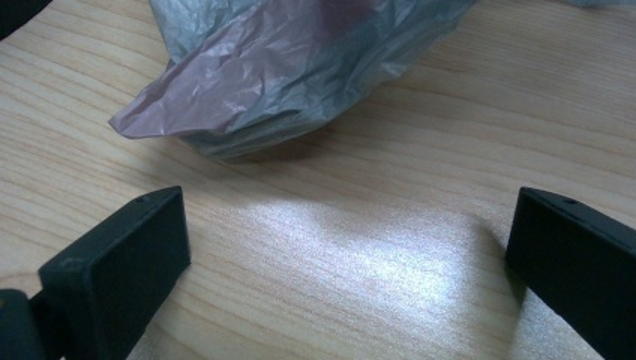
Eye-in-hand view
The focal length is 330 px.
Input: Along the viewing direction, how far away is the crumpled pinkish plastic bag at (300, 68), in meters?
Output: 0.084 m
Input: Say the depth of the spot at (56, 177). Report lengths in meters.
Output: 0.110 m
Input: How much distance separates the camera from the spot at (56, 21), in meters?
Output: 0.144 m
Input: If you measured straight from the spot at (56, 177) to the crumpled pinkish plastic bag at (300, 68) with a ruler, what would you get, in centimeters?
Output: 9.3 cm
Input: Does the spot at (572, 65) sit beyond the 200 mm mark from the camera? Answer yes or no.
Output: no
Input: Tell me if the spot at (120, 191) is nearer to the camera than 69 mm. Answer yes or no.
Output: no
